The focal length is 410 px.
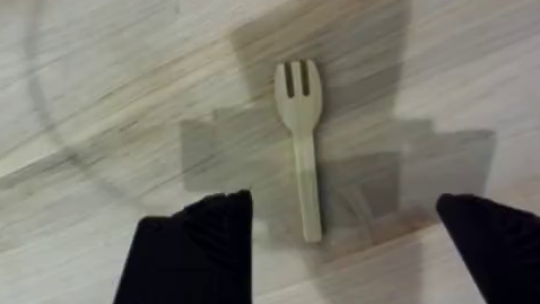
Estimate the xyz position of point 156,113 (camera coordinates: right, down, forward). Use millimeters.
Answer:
(-65, -22, 236)

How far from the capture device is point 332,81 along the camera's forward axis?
0.23 metres

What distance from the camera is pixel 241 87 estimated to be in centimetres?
23.2

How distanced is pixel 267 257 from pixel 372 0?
0.540ft

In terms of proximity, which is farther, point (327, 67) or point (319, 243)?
point (319, 243)

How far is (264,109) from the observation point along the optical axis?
0.774ft

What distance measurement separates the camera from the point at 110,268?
27.1cm

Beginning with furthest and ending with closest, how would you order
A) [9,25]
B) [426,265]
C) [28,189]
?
[426,265] → [28,189] → [9,25]

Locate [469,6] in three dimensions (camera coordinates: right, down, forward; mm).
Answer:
(102, -74, 220)

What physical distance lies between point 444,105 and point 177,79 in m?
0.15

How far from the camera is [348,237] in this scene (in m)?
0.26

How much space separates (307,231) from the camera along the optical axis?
25.9 cm

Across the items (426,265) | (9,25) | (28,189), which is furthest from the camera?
(426,265)

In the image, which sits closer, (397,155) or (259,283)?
(397,155)

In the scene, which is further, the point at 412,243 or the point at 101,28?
the point at 412,243

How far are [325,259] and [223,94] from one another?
0.13 m

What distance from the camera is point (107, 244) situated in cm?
26.5

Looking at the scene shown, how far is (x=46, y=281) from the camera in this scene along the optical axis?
0.27 meters

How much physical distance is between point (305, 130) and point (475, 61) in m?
0.10

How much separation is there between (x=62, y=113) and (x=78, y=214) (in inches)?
2.59

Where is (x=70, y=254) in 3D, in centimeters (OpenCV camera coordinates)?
(-13.4, 6.9, 26.7)

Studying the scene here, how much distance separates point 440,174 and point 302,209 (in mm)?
85

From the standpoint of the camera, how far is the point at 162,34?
0.729 feet
